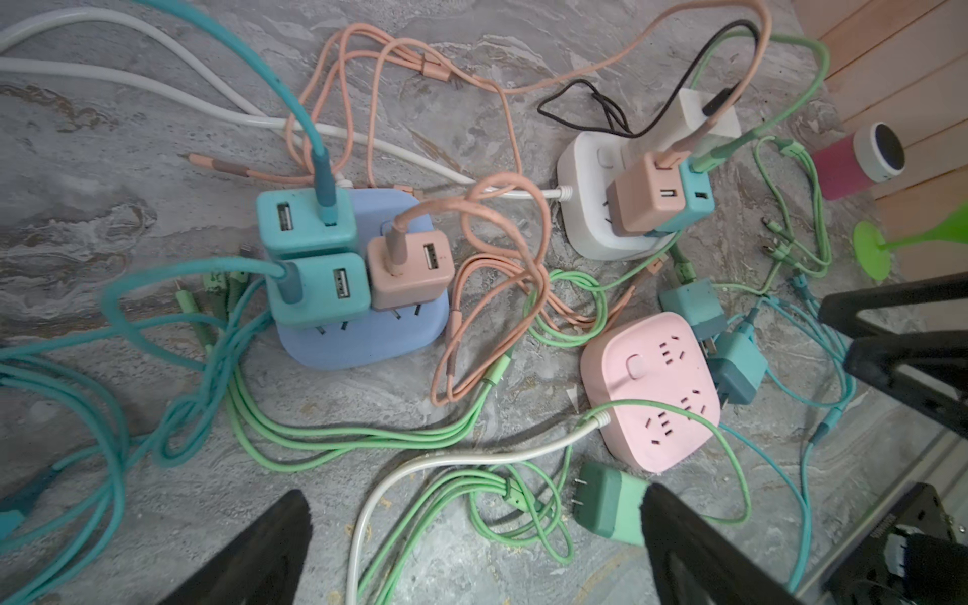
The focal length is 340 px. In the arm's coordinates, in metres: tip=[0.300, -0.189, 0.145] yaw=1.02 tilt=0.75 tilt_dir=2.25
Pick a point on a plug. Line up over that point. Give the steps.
Plug: pixel (411, 269)
Going straight down, the gripper lands at: (410, 445)
Offset right in the picture ≈ -0.013 m
Offset up in the picture ≈ 0.082 m
Picture right, in the arm's axes = (cos(yaw), sin(yaw)) = (cos(1.02), sin(1.02)) = (0.523, 0.852)
Picture up, in the arm's axes = (-sin(yaw), cos(yaw)) = (-0.852, 0.523)
Move = offset right × picture right + offset up × picture up = -0.013 × (0.523, 0.852) + 0.082 × (-0.852, 0.523) = (-0.077, 0.032) m
New position = tip + move = (0.300, -0.189) + (-0.077, 0.032) = (0.223, -0.157) m
Length of the move = √((-0.077)² + 0.032²) = 0.083 m
Lined up already (within 0.02 m)? 0.083 ≥ 0.02, so no
